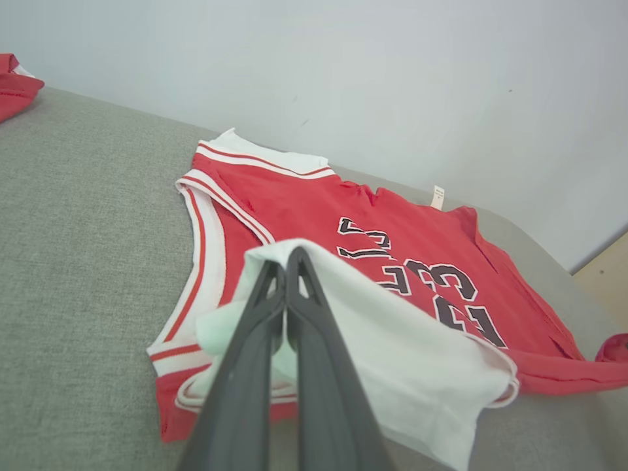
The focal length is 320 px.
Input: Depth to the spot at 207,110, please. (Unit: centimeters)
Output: 50.5 cm
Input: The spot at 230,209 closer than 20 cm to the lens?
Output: No
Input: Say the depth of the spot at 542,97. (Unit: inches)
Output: 27.5 in
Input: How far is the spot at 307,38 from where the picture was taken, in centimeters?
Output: 48.3 cm
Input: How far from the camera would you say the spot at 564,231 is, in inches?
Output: 42.5 in
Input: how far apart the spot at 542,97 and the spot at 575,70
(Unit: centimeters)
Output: 7.9 cm
